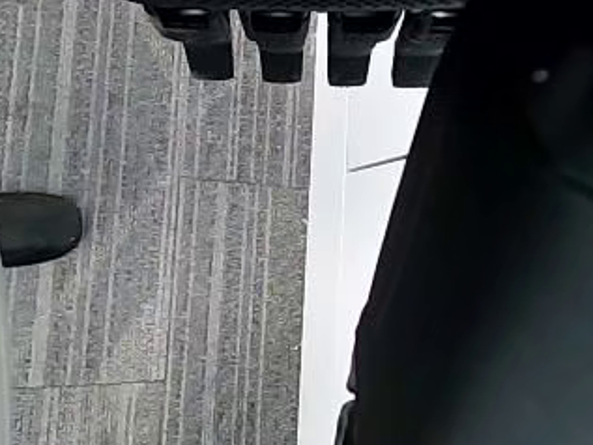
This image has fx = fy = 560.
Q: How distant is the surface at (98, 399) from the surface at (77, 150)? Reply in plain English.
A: The 3D distance between the surface at (77, 150) and the surface at (98, 399) comes to 24.3 centimeters.
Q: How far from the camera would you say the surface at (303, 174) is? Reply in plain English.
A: The surface at (303, 174) has a depth from the camera of 64.5 centimeters.
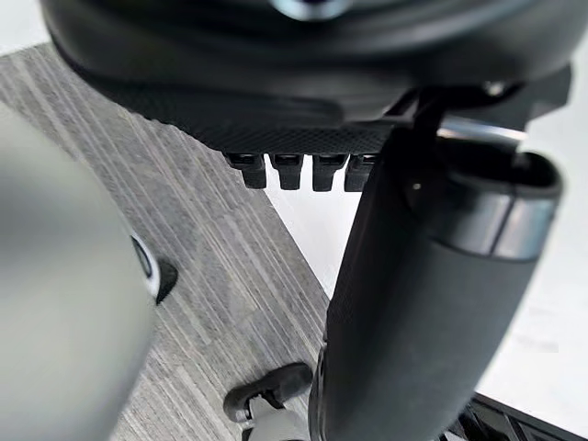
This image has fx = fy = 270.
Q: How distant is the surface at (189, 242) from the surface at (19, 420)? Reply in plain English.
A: The 3D distance between the surface at (19, 420) and the surface at (189, 242) comes to 44.6 centimeters.
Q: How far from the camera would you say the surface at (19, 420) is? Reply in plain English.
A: The surface at (19, 420) has a depth from the camera of 12.7 centimeters.
